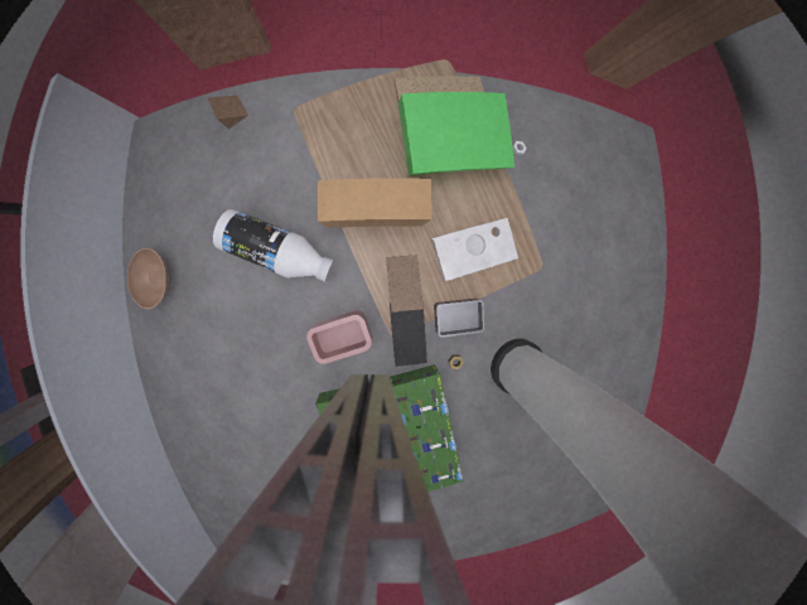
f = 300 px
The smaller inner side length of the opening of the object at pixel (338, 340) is 0.038 metres.
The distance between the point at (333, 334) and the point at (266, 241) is 0.158 metres.
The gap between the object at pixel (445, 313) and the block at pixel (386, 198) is 0.110 metres.
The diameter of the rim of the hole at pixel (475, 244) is 0.031 metres.
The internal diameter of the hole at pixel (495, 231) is 0.014 metres.
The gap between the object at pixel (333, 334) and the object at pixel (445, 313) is 0.092 metres.
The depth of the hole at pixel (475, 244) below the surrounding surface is 0.010 metres.
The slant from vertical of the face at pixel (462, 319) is 90 degrees.
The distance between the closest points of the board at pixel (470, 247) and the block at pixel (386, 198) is 0.022 metres.
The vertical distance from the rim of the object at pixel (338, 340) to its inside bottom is 0.028 metres.
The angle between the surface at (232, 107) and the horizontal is 48 degrees.
